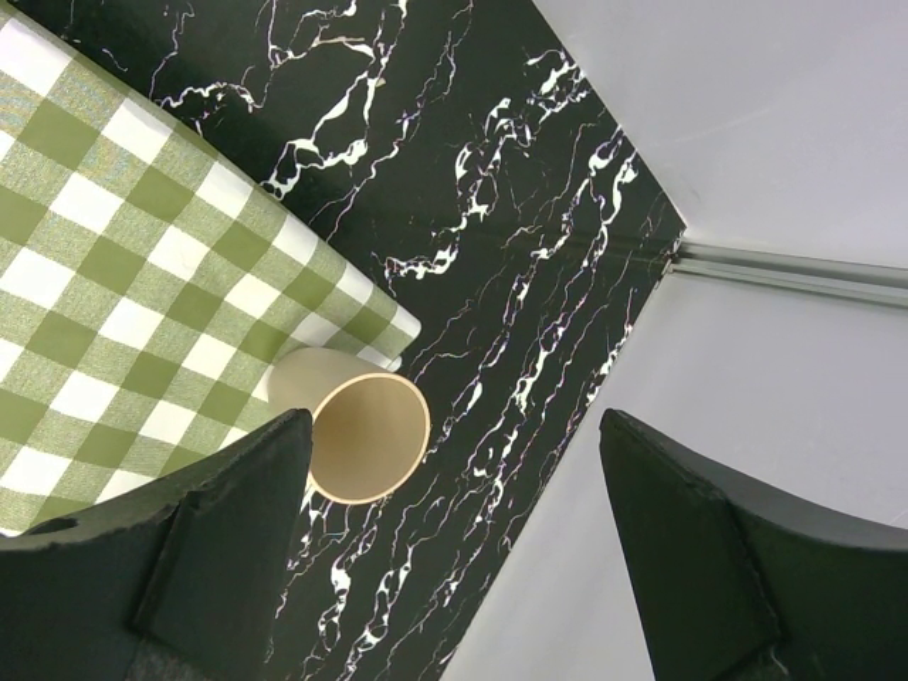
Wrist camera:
The side offset from the fingertips to the beige cup works out to 0.055 meters to the left.
The side offset from the fingertips to the green-and-white checked cloth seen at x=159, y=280 works out to 0.170 meters to the left.
